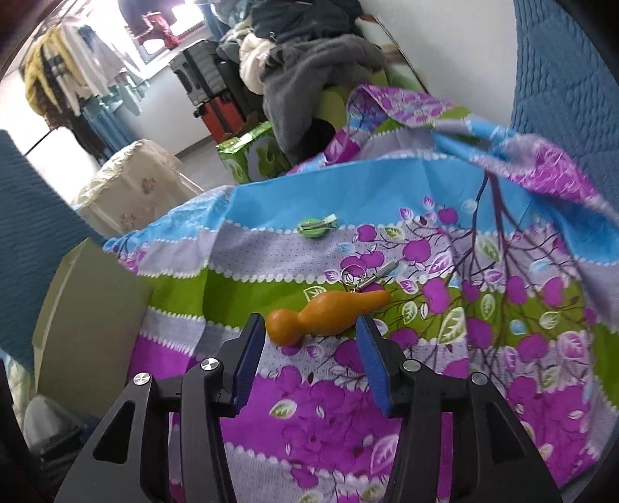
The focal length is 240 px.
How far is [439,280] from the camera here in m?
0.148

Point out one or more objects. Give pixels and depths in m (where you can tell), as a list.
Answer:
- green carton (251, 154): 0.627 m
- orange gourd-shaped charm (329, 312): 0.148 m
- metal key ring (354, 273)
- green hair clip (316, 228): 0.211 m

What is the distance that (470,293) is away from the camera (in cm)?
14.2

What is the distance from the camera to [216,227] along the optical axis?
23.9 centimetres

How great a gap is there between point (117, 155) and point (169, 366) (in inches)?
29.02

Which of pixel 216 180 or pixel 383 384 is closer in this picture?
pixel 383 384

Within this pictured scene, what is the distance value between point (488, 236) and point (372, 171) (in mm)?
125

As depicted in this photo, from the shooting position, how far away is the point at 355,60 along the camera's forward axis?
0.340m

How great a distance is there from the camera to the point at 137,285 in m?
0.223

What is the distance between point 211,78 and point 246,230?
4.549 feet

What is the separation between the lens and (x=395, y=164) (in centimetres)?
20.5

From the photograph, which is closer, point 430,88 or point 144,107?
point 430,88

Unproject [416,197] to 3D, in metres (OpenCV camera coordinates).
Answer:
(0.100, -0.056, 0.197)

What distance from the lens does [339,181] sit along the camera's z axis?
22.5cm

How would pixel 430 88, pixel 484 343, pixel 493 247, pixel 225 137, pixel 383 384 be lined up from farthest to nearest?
pixel 225 137 > pixel 430 88 > pixel 493 247 > pixel 484 343 > pixel 383 384

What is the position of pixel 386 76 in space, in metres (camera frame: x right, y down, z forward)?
(0.206, -0.476, 0.459)

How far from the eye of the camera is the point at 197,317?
0.629 ft

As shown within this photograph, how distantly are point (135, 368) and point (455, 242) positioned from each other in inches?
13.29
